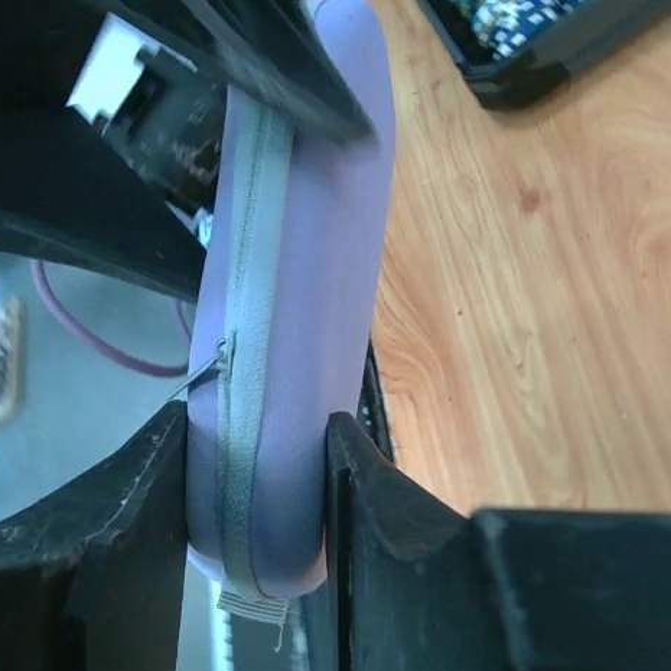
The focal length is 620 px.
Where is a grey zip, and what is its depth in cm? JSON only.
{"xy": [235, 289], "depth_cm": 12.2}
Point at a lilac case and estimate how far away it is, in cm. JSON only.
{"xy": [316, 289], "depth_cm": 12.4}
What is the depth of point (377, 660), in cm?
6.4
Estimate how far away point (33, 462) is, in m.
0.579
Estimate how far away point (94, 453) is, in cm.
52.4
